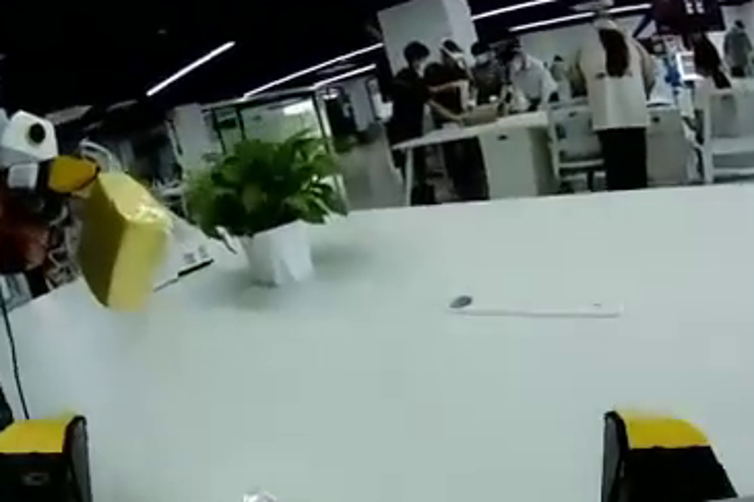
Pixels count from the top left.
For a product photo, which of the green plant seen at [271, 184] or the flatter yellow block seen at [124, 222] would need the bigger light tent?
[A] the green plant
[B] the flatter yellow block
[A]
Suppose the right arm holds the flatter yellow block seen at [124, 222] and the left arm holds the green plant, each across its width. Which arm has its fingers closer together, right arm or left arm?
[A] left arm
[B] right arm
[B]
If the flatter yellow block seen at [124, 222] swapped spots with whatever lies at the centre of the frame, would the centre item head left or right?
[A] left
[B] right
[A]
